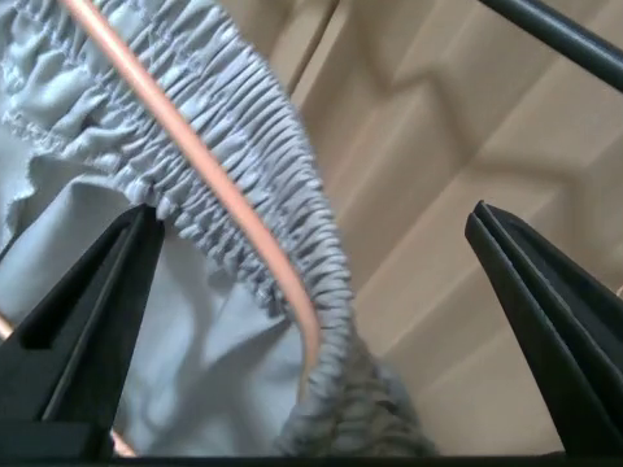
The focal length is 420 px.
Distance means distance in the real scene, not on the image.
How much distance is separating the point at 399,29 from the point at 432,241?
0.992ft

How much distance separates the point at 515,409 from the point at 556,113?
438 mm

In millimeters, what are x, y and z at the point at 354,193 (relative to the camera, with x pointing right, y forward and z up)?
(70, 691, 65)

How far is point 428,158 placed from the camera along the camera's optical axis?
1.972 ft

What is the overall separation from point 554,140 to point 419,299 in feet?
0.986

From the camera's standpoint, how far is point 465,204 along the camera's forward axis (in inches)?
23.64

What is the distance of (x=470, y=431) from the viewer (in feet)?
2.333

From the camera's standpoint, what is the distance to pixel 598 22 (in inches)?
17.55

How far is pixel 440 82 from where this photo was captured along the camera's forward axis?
0.560 m

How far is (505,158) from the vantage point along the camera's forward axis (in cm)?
55.1

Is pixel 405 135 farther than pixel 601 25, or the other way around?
pixel 405 135

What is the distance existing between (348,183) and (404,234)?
0.124 m

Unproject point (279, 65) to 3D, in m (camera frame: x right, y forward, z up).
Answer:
(-0.052, 0.676, 0.272)

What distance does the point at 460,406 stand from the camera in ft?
2.330

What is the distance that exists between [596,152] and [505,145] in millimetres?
97

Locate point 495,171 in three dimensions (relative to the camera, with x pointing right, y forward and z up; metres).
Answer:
(0.240, 0.564, 0.081)

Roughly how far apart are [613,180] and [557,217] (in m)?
0.075

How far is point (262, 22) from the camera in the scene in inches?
23.66

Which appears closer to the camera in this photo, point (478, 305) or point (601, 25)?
point (601, 25)

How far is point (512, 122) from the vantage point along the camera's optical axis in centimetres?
52.4

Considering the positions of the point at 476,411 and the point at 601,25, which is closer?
the point at 601,25
